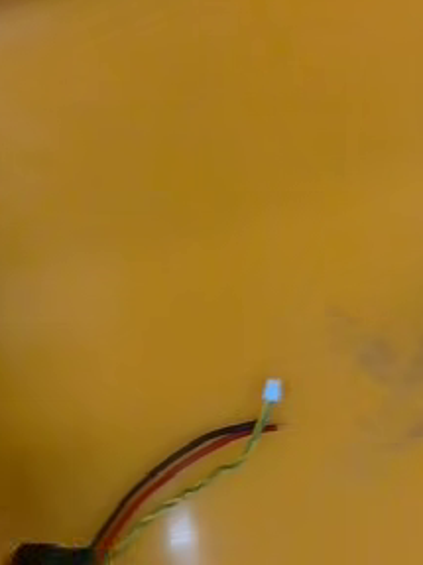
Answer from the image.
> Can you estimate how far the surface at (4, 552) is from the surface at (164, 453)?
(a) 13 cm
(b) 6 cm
b
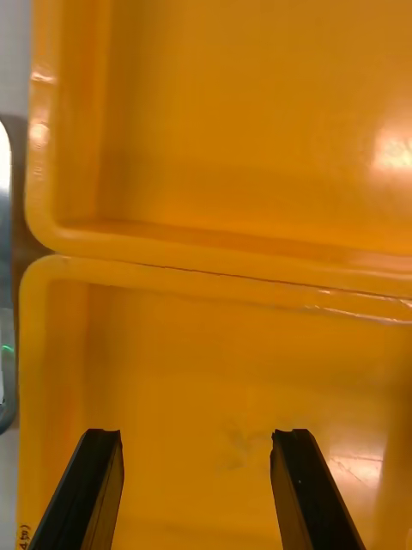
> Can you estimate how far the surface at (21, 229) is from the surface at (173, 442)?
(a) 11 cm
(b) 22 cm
b
